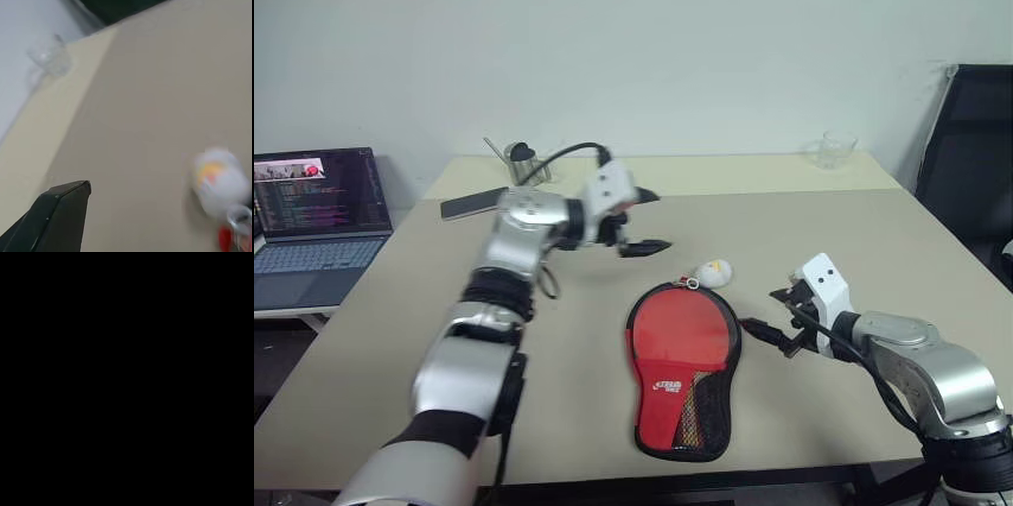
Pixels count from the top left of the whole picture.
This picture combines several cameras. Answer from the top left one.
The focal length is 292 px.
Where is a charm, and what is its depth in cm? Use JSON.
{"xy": [219, 182], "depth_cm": 23.9}
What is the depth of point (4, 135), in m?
0.67
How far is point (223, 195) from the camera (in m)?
0.24
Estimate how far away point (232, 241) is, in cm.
22.6
